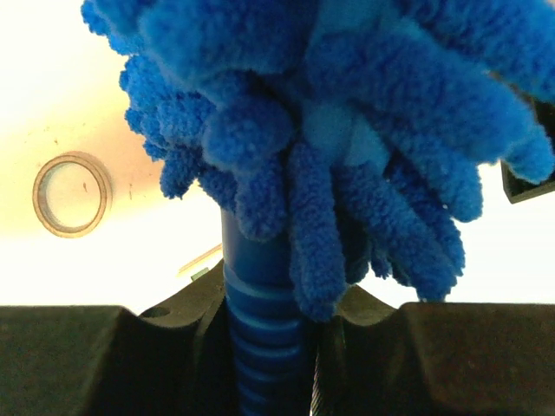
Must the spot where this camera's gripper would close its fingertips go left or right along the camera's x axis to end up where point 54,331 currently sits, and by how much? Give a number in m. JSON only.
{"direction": "left", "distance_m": 0.020}

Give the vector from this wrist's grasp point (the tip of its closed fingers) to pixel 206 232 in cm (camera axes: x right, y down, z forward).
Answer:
(-7.4, 0.9, 21.8)

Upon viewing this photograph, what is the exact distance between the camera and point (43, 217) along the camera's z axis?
38.6 cm

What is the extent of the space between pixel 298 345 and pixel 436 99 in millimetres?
64

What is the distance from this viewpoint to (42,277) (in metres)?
0.393

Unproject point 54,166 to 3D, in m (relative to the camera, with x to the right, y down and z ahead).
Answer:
(-0.254, -0.046, 0.383)

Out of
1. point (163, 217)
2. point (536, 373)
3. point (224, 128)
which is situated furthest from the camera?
point (163, 217)

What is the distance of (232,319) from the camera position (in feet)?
0.278

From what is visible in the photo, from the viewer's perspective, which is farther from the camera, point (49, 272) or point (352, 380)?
point (49, 272)

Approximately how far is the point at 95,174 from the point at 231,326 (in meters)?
0.354

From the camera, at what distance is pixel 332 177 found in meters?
0.062

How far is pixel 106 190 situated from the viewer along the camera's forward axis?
378mm

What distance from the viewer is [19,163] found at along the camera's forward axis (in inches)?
15.46

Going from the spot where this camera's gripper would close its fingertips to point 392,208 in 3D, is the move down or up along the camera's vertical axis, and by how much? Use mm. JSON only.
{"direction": "up", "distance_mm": 18}

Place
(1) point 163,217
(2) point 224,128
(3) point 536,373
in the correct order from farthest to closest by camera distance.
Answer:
1. (1) point 163,217
2. (2) point 224,128
3. (3) point 536,373

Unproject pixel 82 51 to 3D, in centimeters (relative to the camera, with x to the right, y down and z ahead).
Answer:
(-21.9, -17.6, 37.9)

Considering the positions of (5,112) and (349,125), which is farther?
(5,112)

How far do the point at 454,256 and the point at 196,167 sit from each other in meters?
0.052

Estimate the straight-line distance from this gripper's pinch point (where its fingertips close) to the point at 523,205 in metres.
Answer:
0.299

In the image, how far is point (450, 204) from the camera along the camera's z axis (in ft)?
0.199

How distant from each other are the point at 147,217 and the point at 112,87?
15.0 cm

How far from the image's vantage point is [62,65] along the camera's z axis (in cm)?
38.3

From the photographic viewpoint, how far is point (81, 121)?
382 mm

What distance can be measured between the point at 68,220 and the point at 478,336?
1.440ft

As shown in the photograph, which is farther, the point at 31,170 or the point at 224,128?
the point at 31,170

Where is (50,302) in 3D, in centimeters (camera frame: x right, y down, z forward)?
(-26.4, 11.0, 39.3)

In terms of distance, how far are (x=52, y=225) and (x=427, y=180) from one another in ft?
1.420
